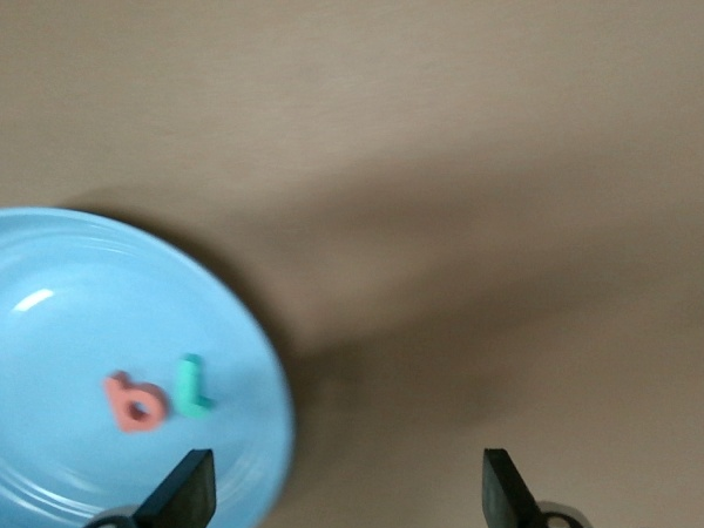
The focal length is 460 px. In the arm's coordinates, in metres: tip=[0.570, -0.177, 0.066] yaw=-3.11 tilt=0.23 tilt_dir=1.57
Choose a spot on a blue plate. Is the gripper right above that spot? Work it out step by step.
Blue plate: pixel (100, 299)
Spot straight below the gripper: (359, 361)
Error right in the picture: about -0.124 m
Error up in the picture: about 0.039 m
Picture right, in the arm's axes = (cos(yaw), sin(yaw)) = (cos(-3.11), sin(-3.11)) = (-1.000, -0.032)
Picture up, in the arm's axes = (-sin(yaw), cos(yaw)) = (0.032, -1.000)
Move = error right * picture right + error up * picture up = -0.124 * (-1.000, -0.032) + 0.039 * (0.032, -1.000) = (0.125, -0.035) m
New position = tip + move = (0.570, -0.177) + (0.125, -0.035) = (0.695, -0.212) m
Distance to move = sqrt(0.125^2 + (-0.035)^2) = 0.130 m
Lined up (within 0.02 m)? 0.130 >= 0.02, so no
